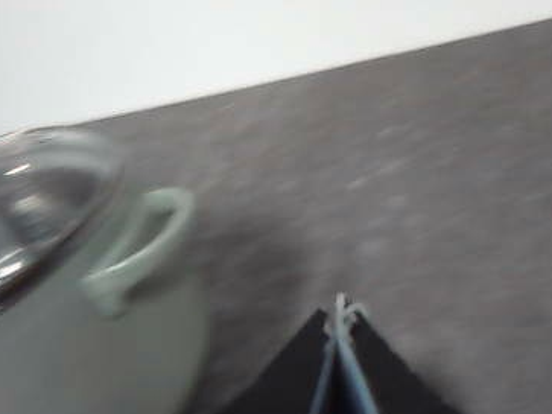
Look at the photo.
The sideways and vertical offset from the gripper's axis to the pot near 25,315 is 13.4 centimetres to the left and 8.2 centimetres down.
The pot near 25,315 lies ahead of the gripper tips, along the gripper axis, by 13.7 centimetres.
